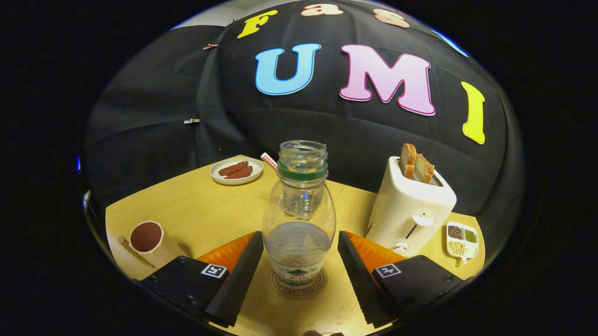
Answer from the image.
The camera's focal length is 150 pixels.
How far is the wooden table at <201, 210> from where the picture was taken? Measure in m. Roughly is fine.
Close to 0.33 m.
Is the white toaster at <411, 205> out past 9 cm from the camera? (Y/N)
Y.
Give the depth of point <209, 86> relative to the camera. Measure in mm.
715 mm, roughly.
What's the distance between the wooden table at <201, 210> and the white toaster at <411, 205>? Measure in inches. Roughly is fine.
roughly 18 in
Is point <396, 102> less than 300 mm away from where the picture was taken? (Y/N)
N.
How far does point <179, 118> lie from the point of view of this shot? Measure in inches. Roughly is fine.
I'd say 27 in.
